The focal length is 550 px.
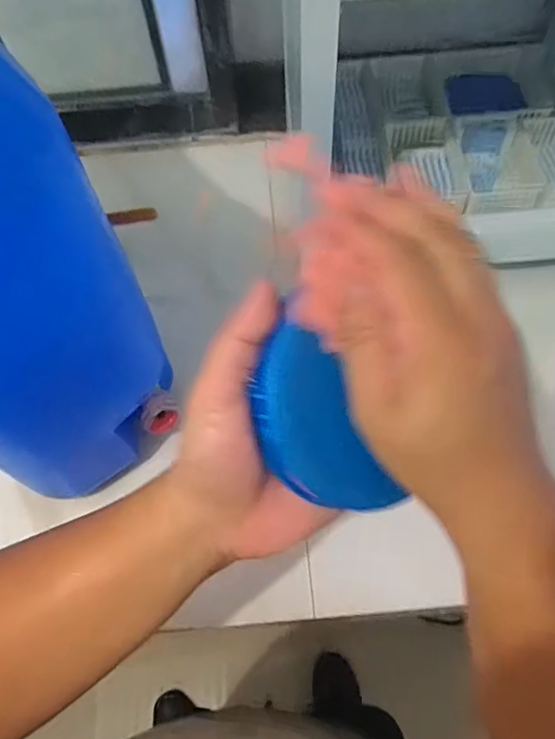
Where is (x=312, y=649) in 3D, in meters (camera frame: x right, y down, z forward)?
(0.092, 0.739, 1.440)

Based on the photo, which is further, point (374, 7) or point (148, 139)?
point (148, 139)

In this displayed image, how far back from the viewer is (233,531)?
275mm

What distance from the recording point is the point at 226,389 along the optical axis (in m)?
0.257

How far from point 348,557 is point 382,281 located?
0.330 m

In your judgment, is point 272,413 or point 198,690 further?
point 198,690

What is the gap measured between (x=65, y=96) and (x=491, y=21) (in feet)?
1.712

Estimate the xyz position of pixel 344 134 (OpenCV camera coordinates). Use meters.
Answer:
(0.076, -0.267, 0.620)

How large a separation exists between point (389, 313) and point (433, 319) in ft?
0.060

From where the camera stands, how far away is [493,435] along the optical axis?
21.7cm

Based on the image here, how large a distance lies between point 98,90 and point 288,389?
0.586m

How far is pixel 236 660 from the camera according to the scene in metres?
1.455

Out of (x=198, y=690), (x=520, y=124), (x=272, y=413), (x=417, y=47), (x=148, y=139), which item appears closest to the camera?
(x=272, y=413)

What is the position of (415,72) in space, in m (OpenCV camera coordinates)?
(0.171, -0.368, 0.677)

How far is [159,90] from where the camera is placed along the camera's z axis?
0.694m

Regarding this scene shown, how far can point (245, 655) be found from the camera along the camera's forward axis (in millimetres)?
1455

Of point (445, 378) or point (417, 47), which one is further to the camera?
point (417, 47)

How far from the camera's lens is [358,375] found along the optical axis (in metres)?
0.239

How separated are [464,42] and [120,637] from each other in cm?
74.0

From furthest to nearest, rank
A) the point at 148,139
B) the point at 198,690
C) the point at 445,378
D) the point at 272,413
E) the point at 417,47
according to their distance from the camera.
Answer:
the point at 198,690
the point at 148,139
the point at 417,47
the point at 272,413
the point at 445,378

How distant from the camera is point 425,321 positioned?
0.220 m

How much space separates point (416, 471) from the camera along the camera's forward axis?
9.47 inches

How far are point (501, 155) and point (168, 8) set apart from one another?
1.339 ft
